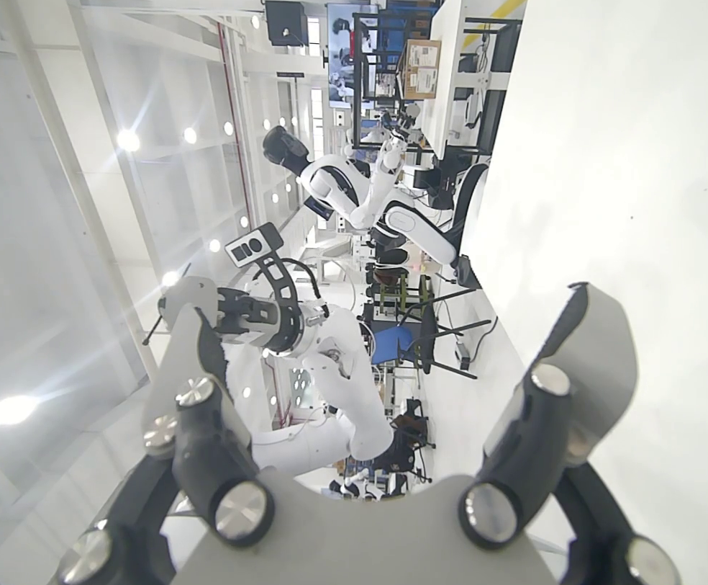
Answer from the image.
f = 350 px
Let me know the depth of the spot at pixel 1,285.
Somewhere near 2.93 meters.
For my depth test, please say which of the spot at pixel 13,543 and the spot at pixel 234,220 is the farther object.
the spot at pixel 234,220
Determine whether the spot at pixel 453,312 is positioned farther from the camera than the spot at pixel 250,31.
Nope
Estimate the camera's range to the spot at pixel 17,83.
Looks like 3.14 meters.
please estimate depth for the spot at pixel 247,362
The camera is 5.80 meters from the spot at pixel 247,362.
